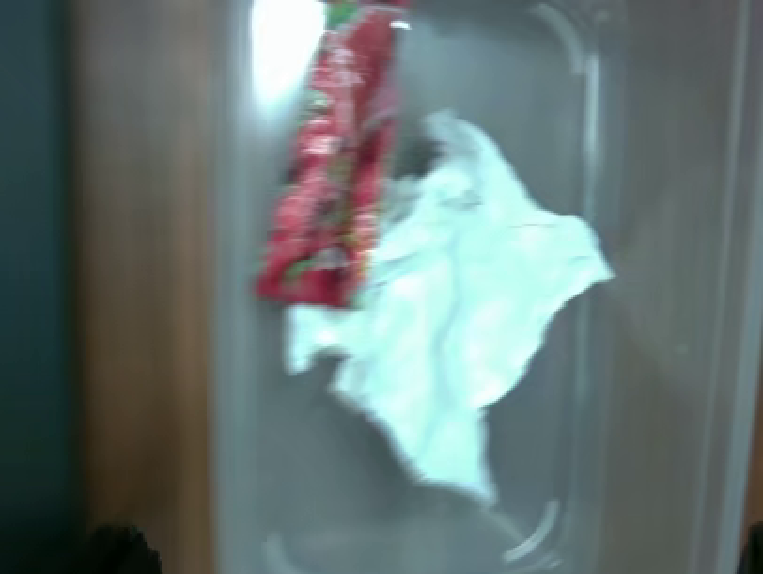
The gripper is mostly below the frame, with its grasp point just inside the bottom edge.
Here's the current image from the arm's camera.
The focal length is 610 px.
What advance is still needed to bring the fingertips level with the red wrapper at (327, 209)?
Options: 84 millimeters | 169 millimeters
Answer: 169 millimeters
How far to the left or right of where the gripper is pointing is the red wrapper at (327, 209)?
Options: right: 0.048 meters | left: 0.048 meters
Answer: left: 0.048 meters
